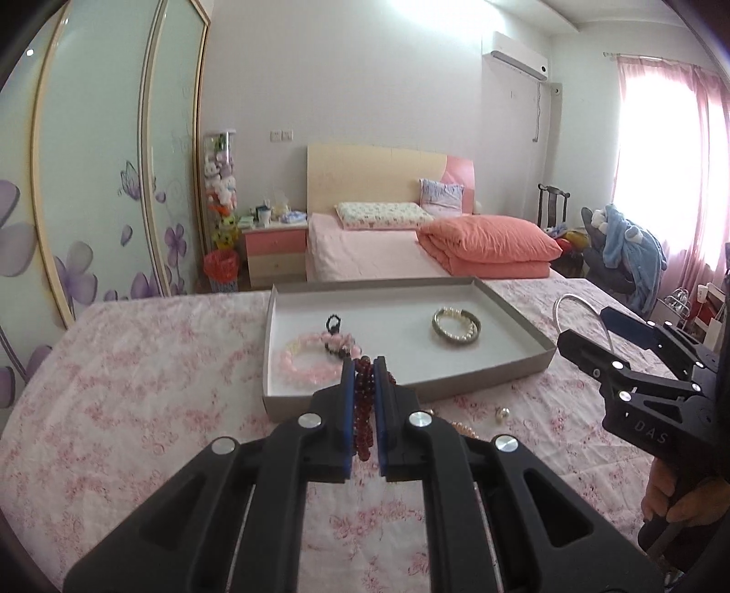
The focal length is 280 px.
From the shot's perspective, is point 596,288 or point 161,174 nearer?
point 596,288

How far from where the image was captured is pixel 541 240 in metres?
1.283

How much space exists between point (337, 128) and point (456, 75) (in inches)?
49.57

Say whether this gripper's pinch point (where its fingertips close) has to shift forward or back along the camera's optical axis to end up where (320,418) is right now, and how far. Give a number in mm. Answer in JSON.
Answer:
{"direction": "back", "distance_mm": 55}

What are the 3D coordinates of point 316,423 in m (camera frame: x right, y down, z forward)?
(-0.013, 0.035, 0.073)

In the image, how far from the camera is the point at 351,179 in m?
2.089

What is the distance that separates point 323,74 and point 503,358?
7.651ft

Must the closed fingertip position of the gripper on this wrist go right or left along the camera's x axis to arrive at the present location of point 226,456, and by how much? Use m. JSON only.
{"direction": "left", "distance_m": 0.034}

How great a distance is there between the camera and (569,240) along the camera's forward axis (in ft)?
6.306

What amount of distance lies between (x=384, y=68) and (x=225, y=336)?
7.958 feet

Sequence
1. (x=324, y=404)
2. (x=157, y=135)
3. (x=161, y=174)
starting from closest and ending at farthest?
(x=324, y=404)
(x=157, y=135)
(x=161, y=174)

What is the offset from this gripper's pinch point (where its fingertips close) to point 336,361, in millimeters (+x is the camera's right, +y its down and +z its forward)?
(-30, 35, 172)

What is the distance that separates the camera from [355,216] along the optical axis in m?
1.827

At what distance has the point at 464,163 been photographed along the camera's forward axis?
2.243 meters

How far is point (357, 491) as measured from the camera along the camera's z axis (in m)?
0.173

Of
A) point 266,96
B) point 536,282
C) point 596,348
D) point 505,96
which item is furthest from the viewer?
point 505,96

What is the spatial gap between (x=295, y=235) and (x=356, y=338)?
1701 mm

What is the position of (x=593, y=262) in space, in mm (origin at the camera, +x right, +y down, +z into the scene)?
(1748, -268, 1589)

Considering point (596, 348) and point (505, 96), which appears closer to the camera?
point (596, 348)

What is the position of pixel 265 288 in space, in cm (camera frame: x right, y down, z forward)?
(-73.8, -7.0, 202.4)

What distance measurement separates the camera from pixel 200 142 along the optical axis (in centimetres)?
165.0

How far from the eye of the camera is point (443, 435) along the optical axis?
66 millimetres

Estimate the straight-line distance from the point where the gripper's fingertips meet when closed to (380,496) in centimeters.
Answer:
12.1

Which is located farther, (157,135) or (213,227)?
(213,227)

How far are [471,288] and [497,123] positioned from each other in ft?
8.808

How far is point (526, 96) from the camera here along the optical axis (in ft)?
6.718

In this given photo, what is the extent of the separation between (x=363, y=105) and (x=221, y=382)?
231.0cm
